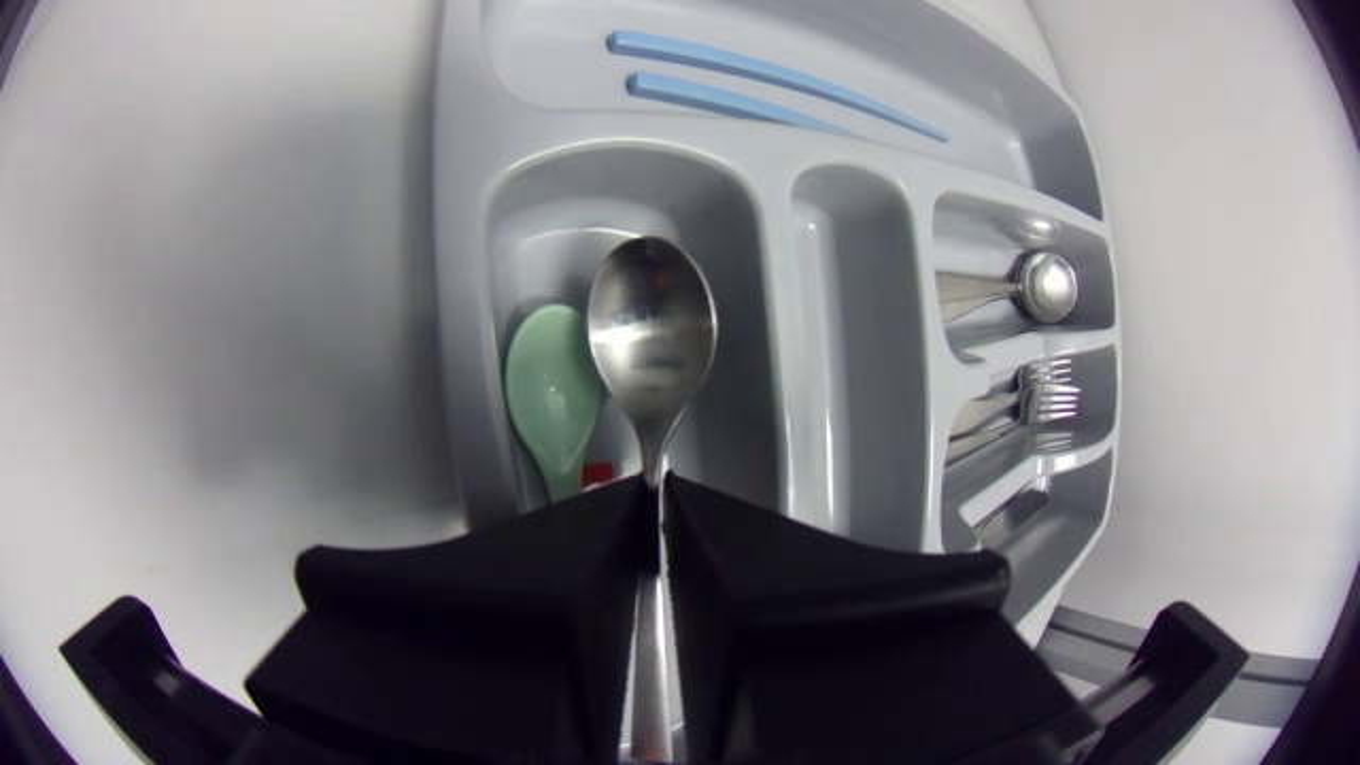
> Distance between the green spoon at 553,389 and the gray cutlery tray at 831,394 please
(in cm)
8.6
